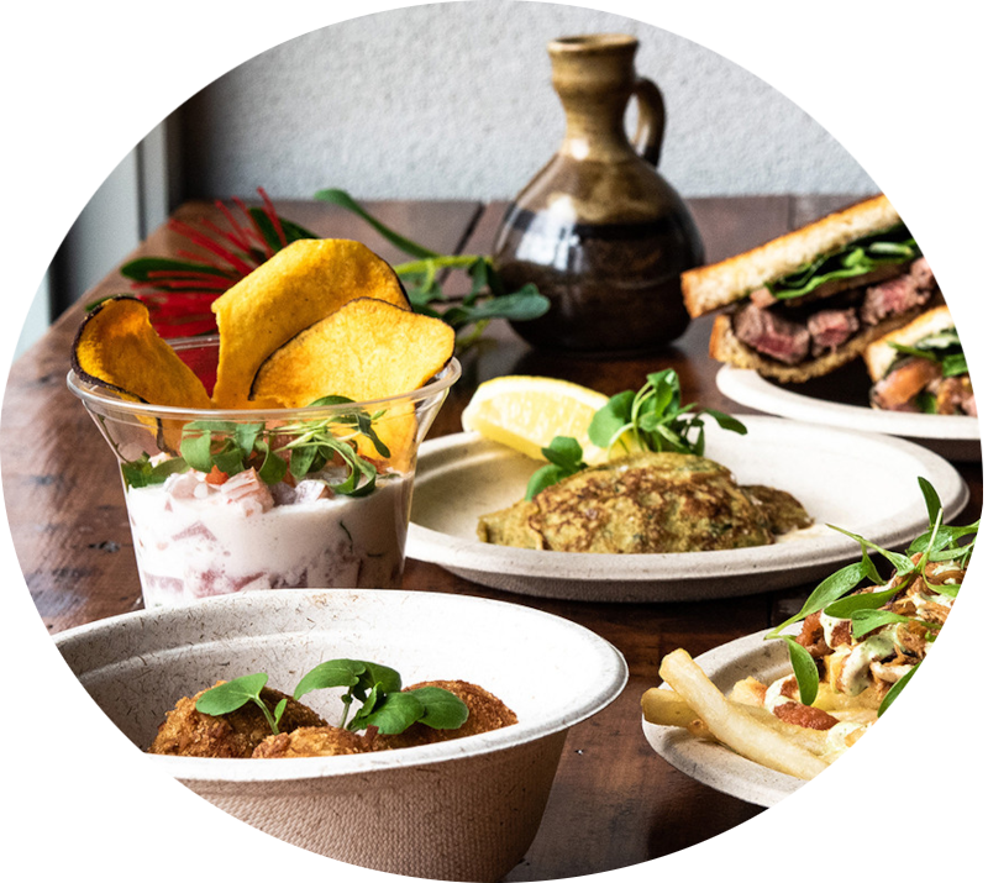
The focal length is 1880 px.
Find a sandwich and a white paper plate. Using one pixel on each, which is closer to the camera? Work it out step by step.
Sandwich: pixel (814, 293), depth ~ 83.1 cm
White paper plate: pixel (758, 455), depth ~ 70.8 cm
Depths: 70.8 < 83.1
Answer: white paper plate
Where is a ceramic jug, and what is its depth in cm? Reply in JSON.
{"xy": [602, 214], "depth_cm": 84.0}
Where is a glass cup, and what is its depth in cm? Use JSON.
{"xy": [264, 487], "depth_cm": 53.9}
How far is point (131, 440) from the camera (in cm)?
54.6
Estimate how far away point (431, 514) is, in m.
0.666
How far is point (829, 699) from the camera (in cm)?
49.8
